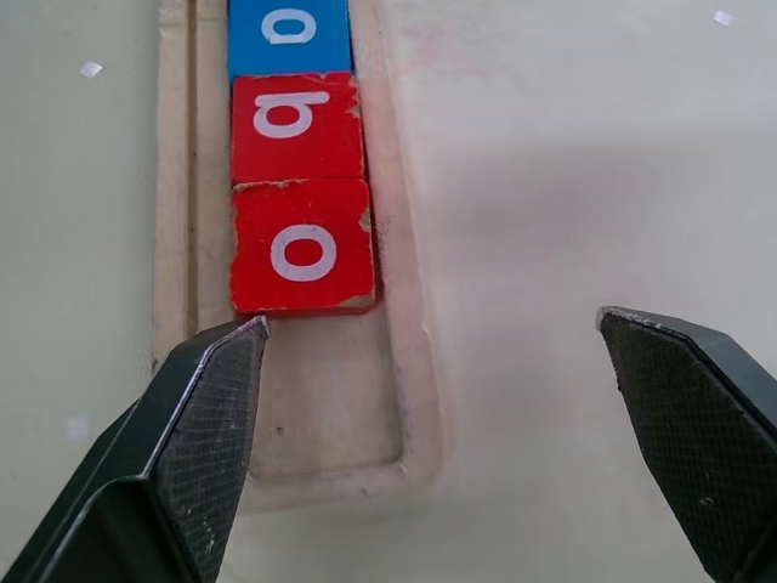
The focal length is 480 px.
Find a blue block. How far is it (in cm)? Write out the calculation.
Position in the image: (279, 37)
Endpoints: (228, 40), (349, 40)
Span in the image = 349 − 228 = 121 px
Actual span ≈ 3.2 cm
Distance = focal length × actual span ÷ span in the image = 480 × 3.2 ÷ 121 = 12.7 cm
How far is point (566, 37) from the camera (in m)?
0.146
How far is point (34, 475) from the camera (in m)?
0.102
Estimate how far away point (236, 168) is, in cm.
11.3
